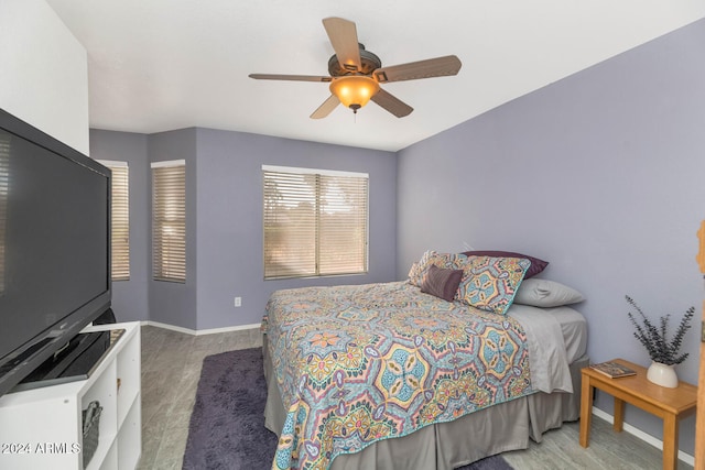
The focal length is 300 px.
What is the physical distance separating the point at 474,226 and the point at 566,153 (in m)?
1.08

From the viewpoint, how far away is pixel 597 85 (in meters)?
2.13

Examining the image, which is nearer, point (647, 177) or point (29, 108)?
point (29, 108)

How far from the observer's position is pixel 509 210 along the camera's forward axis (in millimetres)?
2801

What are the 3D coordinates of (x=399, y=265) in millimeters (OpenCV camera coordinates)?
(724, 477, 4633)

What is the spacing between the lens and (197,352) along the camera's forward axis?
312 cm

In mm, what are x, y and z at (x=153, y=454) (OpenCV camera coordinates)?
(-1142, 1259, 1722)

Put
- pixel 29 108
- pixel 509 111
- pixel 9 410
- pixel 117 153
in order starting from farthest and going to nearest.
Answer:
1. pixel 117 153
2. pixel 509 111
3. pixel 29 108
4. pixel 9 410

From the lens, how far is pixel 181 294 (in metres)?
3.71

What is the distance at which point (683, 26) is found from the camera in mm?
1727

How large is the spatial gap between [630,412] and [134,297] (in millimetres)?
4979

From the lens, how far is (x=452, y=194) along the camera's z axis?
3.49 meters

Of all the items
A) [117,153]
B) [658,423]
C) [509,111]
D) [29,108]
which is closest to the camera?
[29,108]

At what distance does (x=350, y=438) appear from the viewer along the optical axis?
4.45 ft

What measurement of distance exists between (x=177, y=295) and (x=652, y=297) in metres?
4.47

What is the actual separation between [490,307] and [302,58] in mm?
2166

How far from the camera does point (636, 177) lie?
6.36 ft

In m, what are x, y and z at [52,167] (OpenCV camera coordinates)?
(-1.17, -0.26, 1.16)

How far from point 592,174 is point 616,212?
0.32m

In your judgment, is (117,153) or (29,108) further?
(117,153)

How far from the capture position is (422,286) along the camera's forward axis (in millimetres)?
2721

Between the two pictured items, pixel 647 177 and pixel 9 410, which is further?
pixel 647 177

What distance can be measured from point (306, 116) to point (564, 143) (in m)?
2.37
